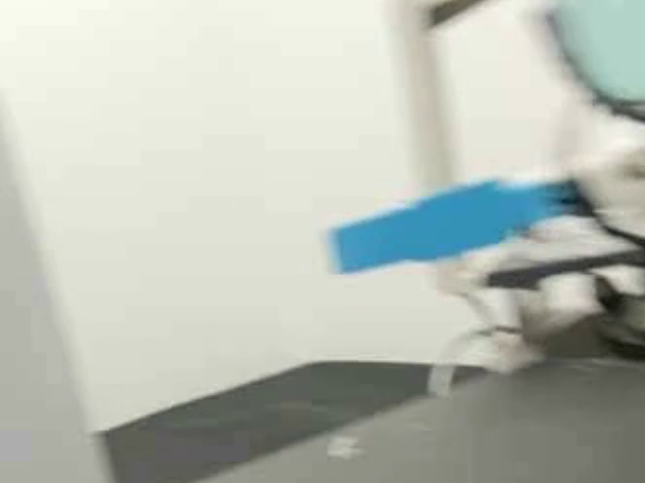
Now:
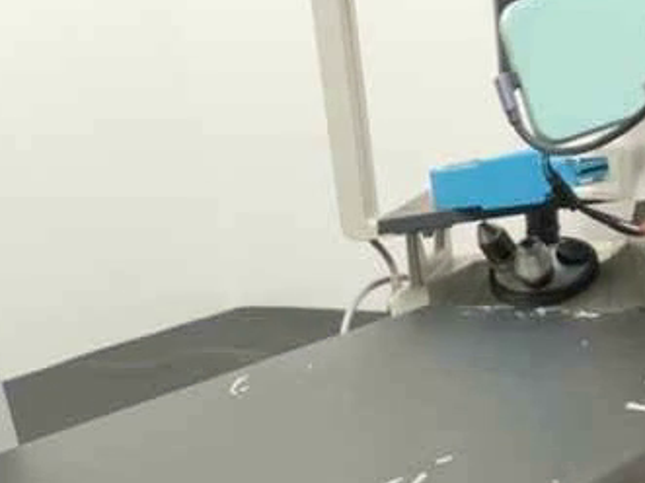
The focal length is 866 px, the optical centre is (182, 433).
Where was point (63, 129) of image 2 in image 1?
[141, 192]
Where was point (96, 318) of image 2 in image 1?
[173, 375]
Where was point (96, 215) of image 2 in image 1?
[173, 274]
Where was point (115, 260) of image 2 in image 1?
[192, 317]
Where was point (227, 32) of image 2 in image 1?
[302, 92]
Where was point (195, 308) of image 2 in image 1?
[272, 364]
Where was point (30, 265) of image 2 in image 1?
[108, 325]
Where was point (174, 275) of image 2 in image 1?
[250, 331]
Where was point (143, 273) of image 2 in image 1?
[219, 330]
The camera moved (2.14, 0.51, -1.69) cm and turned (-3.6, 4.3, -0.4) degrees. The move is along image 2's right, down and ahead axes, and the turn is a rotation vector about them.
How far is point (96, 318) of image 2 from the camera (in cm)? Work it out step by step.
Same point in image 1: (173, 375)
Lens distortion: small
With the camera's turn undone = (173, 375) rotated by (3.6, -4.3, 0.4) degrees = (108, 319)
Shift in x = 108 - 96 = 12 px
Pixels from centre = 108 - 182 = -74 px
Depth = (focal length * move right - pixels from centre * move ahead) / shift = (866 * 2.14 - (-74) * (-1.69)) / 12 = (1853.24 - 125.06) / 12 = 1728.18 / 12 = 144.0 cm
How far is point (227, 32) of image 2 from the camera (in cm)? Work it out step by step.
Same point in image 1: (302, 92)
Lens distortion: small
With the camera's turn undone = (302, 92) rotated by (3.6, -4.3, 0.4) degrees = (241, 31)
Shift in x = 241 - 227 = 14 px
Pixels from centre = 241 - 182 = 59 px
Depth = (focal length * move right - pixels from centre * move ahead) / shift = (866 * 2.14 - 59 * (-1.69)) / 14 = (1853.24 - (-99.71)) / 14 = 1952.95 / 14 = 139.5 cm
